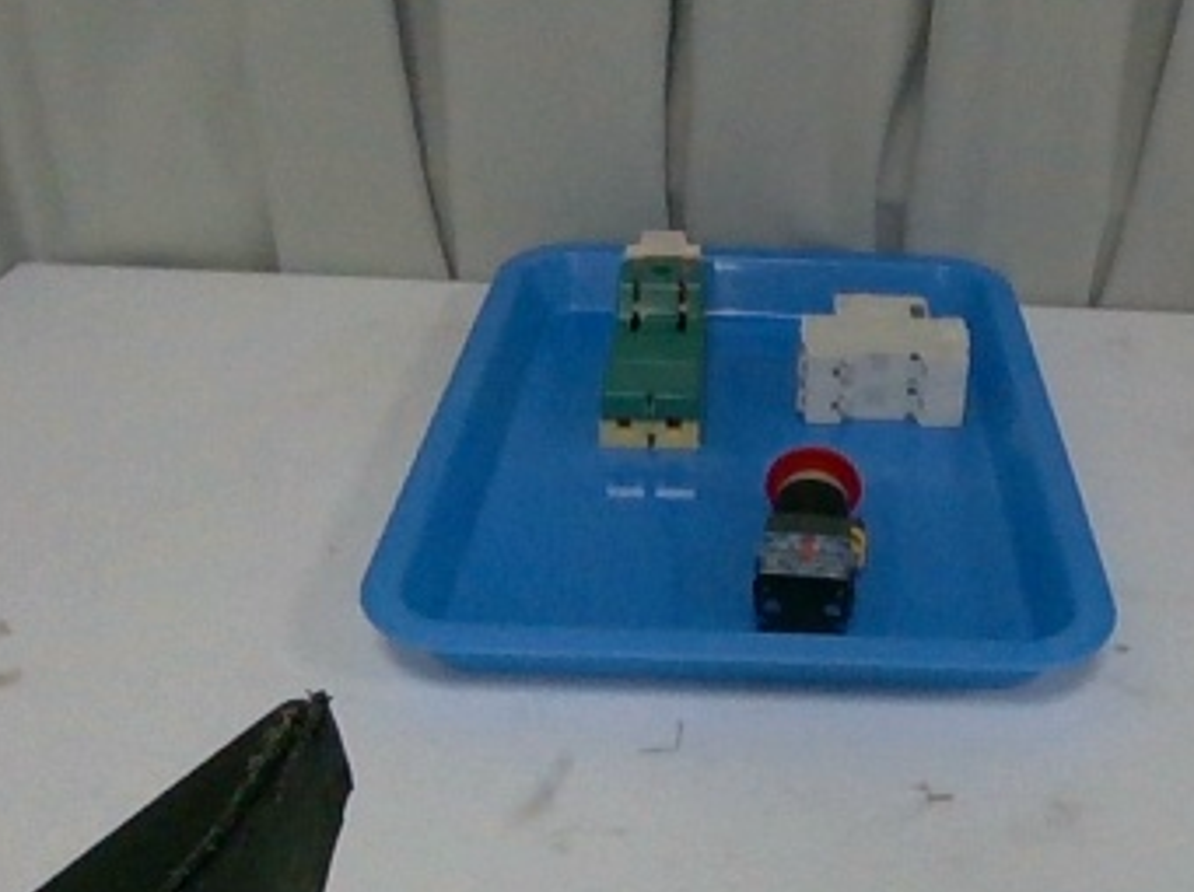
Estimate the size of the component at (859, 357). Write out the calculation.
Real size: about 7.5 cm
Opposite edges: (800, 356), (968, 361)
Apparent size = sqrt((968 - 800)^2 + (361 - 356)^2) = 168 px
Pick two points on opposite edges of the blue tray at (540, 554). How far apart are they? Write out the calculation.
Real size: about 25.7 cm
Opposite edges: (423, 454), (1073, 476)
Apparent size = sqrt((1073 - 423)^2 + (476 - 454)^2) = 650 px
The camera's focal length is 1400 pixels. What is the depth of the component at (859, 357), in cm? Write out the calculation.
Distance = focal length * real size / apparent size = 1400 * 7.5 / 168 = 62.5 cm
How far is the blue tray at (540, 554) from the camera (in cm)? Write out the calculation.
Distance = focal length * real size / apparent size = 1400 * 25.7 / 650 = 55.4 cm
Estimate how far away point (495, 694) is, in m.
0.485
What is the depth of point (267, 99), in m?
0.675
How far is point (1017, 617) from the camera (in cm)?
52.7
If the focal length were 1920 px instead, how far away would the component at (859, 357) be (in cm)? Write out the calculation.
Distance = focal length * real size / apparent size = 1920 * 7.5 / 168 = 85.7 cm
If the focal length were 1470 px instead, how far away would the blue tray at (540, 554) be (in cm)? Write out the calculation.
Distance = focal length * real size / apparent size = 1470 * 25.7 / 650 = 58.1 cm
